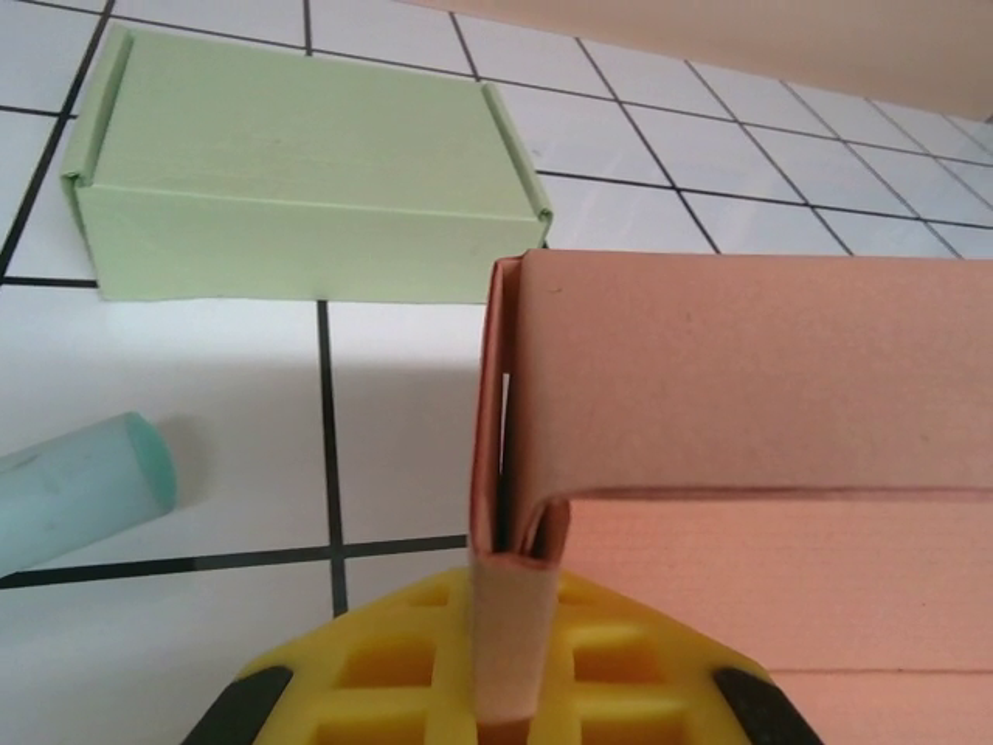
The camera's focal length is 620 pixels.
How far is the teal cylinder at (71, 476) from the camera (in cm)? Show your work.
True span ≈ 2.4 cm
Edges: (58, 438), (95, 541)
Apparent span = √((95 − 58)² + (541 − 438)²) = 109 px
Depth = focal length × true span ÷ apparent span = 620 × 2.4 ÷ 109 = 13.7 cm
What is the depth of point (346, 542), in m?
0.167
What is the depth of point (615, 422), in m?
0.052
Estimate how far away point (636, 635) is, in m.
0.070
